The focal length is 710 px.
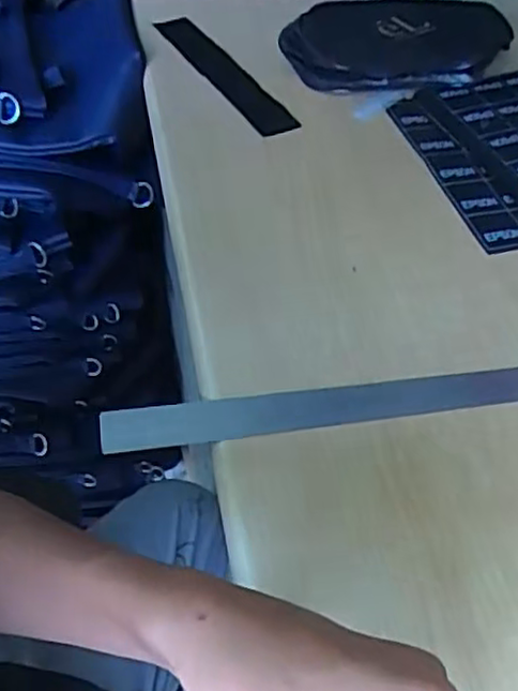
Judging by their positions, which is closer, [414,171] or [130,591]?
[130,591]

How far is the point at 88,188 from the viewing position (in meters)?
0.724

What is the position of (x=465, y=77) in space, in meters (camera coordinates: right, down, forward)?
(0.195, -0.253, 0.672)

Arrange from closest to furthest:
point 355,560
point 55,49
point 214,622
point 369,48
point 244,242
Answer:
point 214,622
point 355,560
point 244,242
point 369,48
point 55,49

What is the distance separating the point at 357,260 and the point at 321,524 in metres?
0.210

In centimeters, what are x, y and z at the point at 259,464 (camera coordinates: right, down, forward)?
(0.0, 7.0, 42.0)

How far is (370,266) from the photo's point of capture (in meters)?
0.528

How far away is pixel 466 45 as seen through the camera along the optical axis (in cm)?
66.8

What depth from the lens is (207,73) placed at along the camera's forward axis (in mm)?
685

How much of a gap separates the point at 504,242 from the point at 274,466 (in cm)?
27.5

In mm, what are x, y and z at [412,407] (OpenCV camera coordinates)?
(97, 39, 449)

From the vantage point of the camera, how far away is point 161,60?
27.28 inches

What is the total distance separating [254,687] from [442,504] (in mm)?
214

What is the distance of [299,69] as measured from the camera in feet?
2.192

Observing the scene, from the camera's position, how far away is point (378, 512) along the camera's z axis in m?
0.406

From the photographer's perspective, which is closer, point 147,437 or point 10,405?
point 147,437

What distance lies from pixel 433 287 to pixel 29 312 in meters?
0.441

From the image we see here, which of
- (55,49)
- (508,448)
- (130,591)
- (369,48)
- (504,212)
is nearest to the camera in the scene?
(130,591)

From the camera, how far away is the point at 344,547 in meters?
0.396

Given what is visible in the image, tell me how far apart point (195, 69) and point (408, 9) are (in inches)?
9.44

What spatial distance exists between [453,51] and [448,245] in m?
0.239

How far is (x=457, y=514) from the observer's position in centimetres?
40.3

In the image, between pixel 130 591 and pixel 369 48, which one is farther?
pixel 369 48
